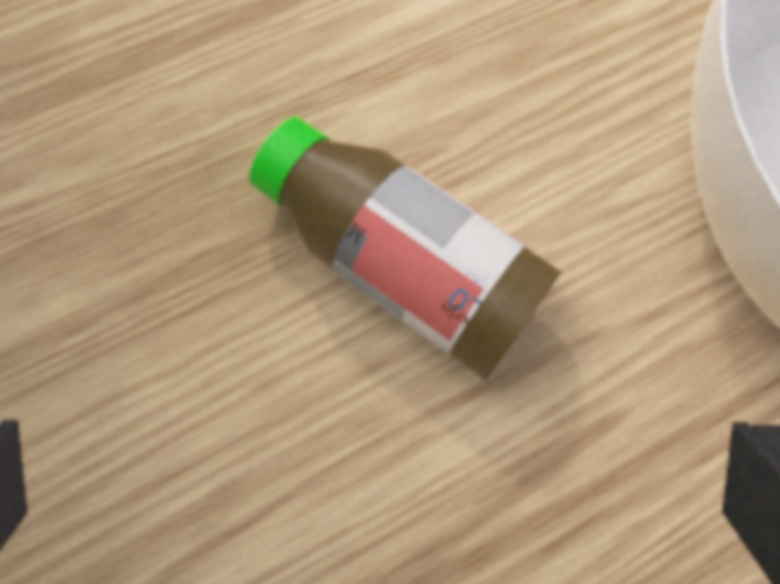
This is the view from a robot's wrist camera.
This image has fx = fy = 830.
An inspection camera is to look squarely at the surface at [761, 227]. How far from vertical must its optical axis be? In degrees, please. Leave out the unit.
83
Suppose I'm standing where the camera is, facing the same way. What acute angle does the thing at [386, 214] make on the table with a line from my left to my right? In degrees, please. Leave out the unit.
37
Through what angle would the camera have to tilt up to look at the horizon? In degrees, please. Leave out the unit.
72
